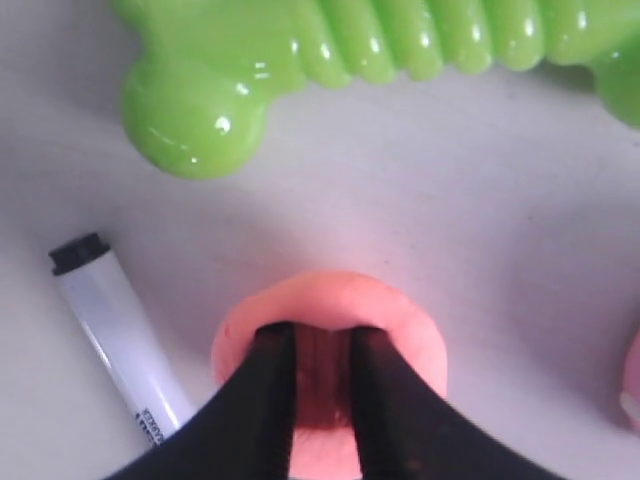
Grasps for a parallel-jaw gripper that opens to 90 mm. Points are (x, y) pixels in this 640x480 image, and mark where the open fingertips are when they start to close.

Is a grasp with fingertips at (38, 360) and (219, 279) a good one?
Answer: Yes

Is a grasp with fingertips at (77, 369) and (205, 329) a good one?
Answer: Yes

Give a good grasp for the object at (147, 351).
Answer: [[73, 351], [188, 309]]

